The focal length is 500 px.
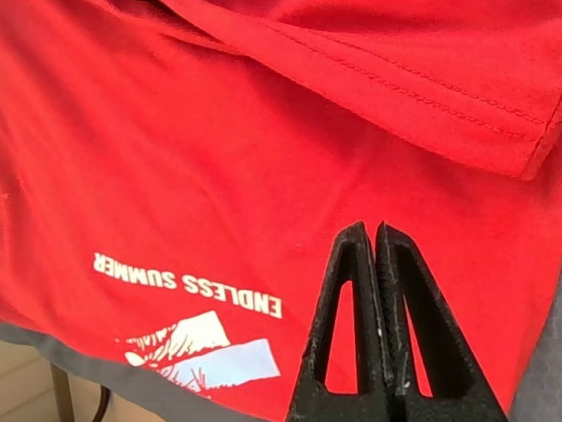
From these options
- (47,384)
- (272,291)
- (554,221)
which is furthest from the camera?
(47,384)

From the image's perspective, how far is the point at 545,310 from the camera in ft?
0.583

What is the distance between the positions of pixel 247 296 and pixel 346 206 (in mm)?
95

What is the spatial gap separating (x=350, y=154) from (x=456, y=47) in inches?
2.34

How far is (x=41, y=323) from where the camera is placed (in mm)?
356

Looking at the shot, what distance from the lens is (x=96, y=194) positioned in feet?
0.982

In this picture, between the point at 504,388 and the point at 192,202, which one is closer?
the point at 504,388

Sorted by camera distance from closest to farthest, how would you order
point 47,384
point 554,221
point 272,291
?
point 554,221
point 272,291
point 47,384

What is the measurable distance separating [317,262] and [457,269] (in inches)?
2.28

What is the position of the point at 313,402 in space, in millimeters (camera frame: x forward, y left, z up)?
(80, -5, -32)

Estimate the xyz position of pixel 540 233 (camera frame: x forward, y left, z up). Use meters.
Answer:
(0.168, -0.093, -0.008)

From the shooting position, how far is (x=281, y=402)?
27.1 centimetres

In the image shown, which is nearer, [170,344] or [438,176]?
[438,176]

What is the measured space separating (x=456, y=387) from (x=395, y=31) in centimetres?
13.0

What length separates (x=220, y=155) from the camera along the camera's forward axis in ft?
0.814

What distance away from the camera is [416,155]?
0.600 feet

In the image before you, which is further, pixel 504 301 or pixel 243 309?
pixel 243 309

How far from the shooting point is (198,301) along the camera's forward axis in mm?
287

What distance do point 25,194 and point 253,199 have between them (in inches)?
7.32

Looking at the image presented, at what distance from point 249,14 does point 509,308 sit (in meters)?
0.155

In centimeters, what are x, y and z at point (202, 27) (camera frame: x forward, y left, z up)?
(21.0, 3.1, 7.5)

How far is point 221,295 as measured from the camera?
0.277 m

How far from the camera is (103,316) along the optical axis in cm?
32.2
